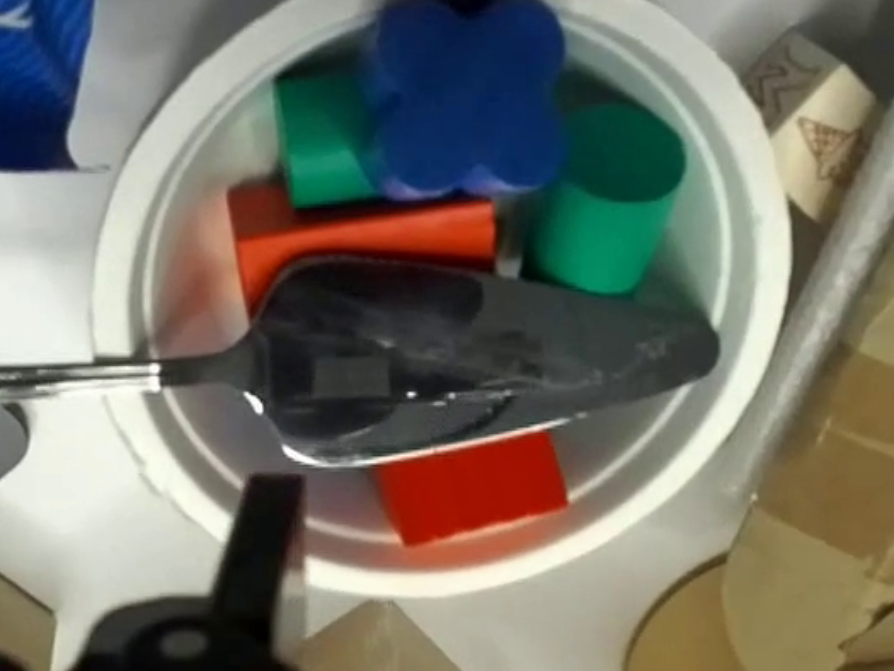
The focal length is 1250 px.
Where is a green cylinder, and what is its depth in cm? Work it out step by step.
Pixel: (613, 196)
Endpoints: (580, 288), (638, 106)
Size in the image = √((638 − 580)² + (288 − 106)²) = 191 px
Physical size ≈ 4.2 cm
Depth = focal length × physical size ÷ size in the image = 1250 × 4.2 ÷ 191 = 27.5 cm
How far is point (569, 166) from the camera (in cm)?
26.7
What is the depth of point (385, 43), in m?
0.23
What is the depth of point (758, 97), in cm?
30.5
